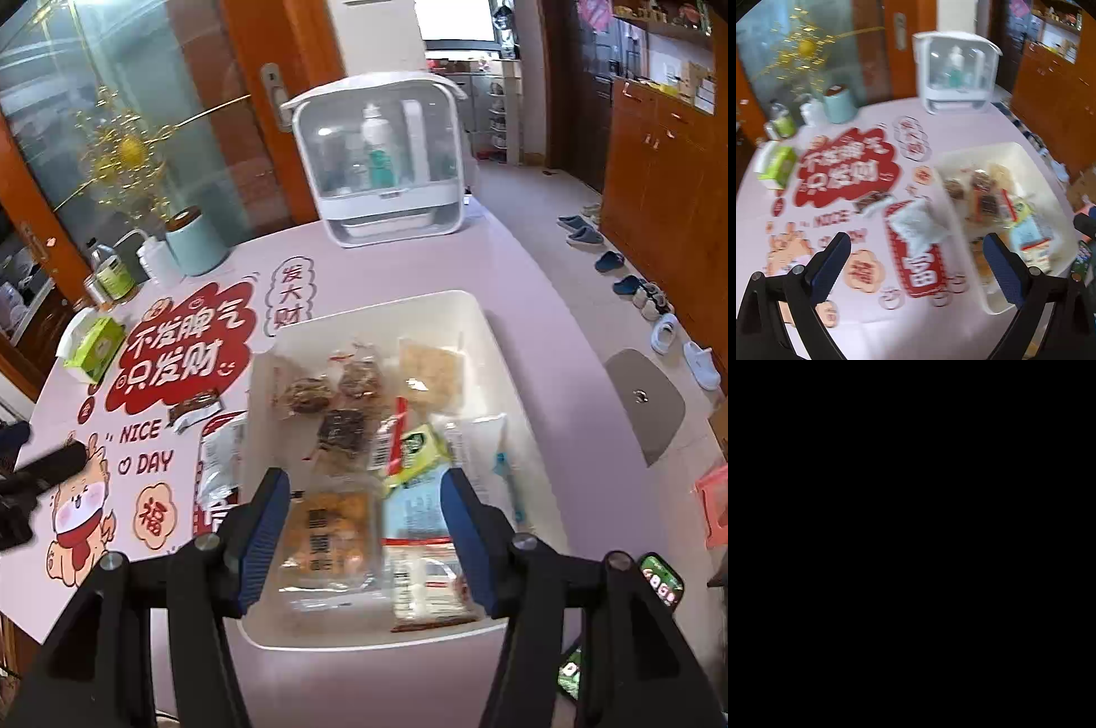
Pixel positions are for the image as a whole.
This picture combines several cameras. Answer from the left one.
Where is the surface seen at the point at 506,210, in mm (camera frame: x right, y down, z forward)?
(934, -1020, 1956)

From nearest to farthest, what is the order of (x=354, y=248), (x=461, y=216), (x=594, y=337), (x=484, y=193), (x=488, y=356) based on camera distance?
(x=488, y=356)
(x=461, y=216)
(x=354, y=248)
(x=594, y=337)
(x=484, y=193)

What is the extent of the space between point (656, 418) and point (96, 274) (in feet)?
4.559

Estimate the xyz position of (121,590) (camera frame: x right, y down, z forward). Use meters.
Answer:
(-0.057, 0.051, 0.051)

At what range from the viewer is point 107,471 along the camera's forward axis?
40.0 centimetres

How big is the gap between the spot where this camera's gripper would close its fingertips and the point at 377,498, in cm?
16.5

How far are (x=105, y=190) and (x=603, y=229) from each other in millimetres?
2399

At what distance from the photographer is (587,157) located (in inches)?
78.06

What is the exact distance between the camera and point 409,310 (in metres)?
0.367

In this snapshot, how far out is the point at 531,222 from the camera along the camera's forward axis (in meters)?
1.841

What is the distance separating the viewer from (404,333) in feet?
1.273

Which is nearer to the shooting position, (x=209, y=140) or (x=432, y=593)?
(x=432, y=593)

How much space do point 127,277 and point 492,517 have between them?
90.6 cm

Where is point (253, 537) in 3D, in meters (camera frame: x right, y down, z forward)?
(-0.031, 0.047, 0.082)

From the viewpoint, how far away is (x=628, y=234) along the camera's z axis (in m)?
1.406

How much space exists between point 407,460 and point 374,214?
1.347ft

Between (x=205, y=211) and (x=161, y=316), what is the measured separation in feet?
0.909

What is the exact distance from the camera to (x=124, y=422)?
453mm

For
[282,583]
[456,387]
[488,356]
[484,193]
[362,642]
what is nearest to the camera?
[362,642]

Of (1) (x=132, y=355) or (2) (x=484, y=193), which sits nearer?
(1) (x=132, y=355)

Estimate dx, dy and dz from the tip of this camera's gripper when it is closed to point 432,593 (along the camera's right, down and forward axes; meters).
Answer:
(0.048, 0.119, 0.077)

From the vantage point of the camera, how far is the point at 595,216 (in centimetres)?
175.5

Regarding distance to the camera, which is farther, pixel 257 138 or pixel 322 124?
pixel 257 138

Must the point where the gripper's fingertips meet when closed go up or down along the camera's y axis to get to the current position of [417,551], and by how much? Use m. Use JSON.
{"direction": "down", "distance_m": 0.092}

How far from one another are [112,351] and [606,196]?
2387 millimetres

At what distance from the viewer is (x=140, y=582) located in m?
0.059

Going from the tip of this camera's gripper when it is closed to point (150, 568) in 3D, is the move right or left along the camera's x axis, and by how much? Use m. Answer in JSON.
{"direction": "left", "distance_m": 0.057}
